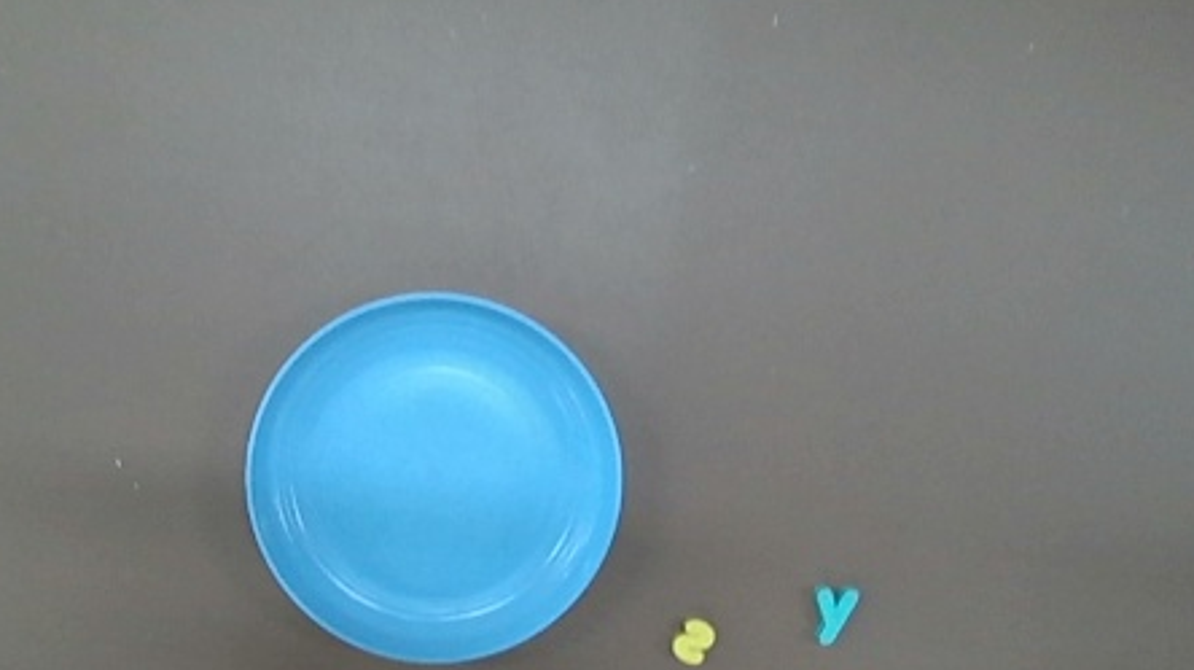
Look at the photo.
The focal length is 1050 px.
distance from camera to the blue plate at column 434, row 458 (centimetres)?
56.6 centimetres or so.
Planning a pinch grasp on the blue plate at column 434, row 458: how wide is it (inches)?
Just about 7.7 inches.
